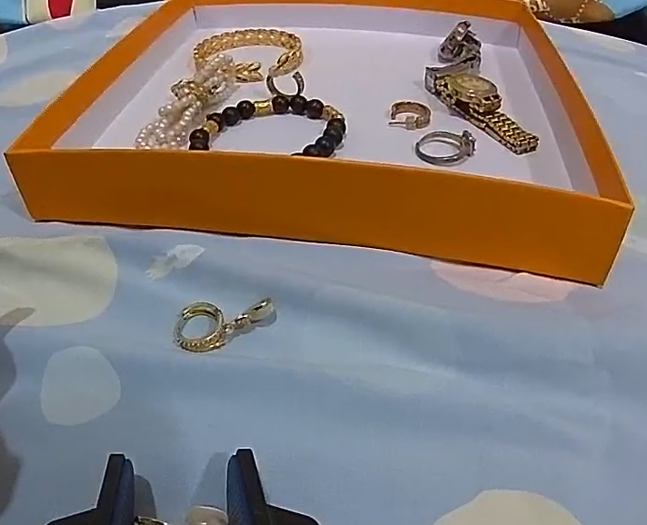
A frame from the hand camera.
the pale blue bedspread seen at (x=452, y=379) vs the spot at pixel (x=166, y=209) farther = spot at pixel (x=166, y=209)
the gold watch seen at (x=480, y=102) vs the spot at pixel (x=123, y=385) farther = gold watch seen at (x=480, y=102)
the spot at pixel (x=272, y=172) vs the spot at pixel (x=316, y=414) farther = spot at pixel (x=272, y=172)
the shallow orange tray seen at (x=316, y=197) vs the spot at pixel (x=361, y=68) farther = spot at pixel (x=361, y=68)
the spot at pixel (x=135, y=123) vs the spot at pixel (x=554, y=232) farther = spot at pixel (x=135, y=123)
